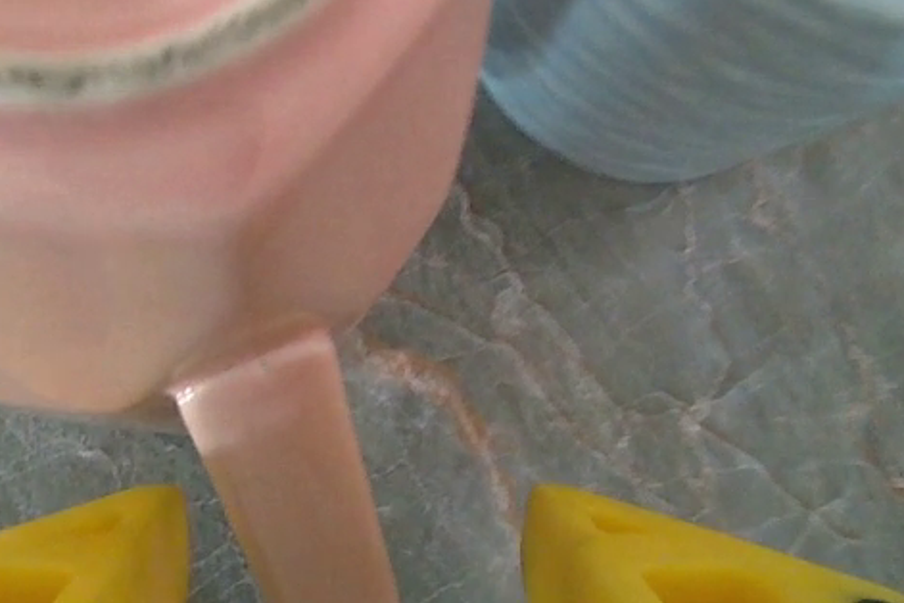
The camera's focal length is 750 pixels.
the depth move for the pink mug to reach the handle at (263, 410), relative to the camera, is farther
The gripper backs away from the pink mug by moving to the right.
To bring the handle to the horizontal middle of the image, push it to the right.
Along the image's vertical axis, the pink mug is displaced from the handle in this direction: up.
